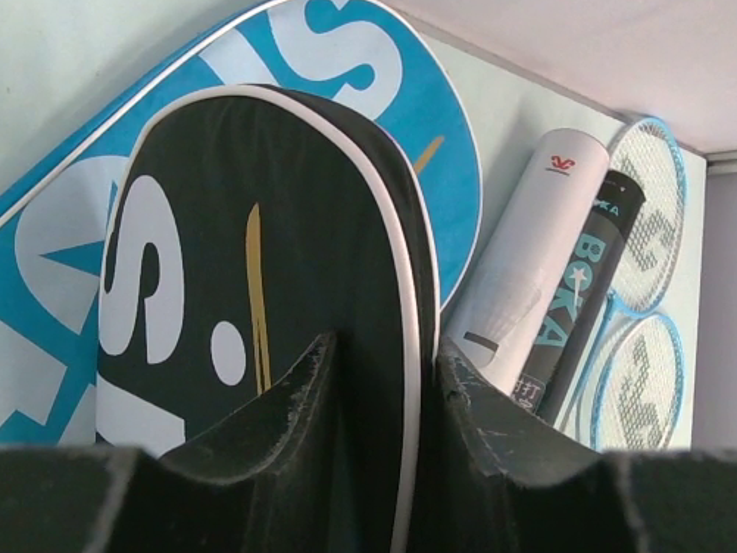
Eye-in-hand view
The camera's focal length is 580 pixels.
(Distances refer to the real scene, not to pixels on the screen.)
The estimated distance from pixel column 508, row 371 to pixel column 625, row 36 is 11.0 inches.
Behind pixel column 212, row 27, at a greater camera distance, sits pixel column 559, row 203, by 5.5 inches.
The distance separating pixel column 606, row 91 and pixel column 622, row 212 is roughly 5.8 inches.
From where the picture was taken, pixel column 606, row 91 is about 22.6 inches away.
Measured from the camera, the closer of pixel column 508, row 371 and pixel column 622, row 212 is pixel column 508, row 371.
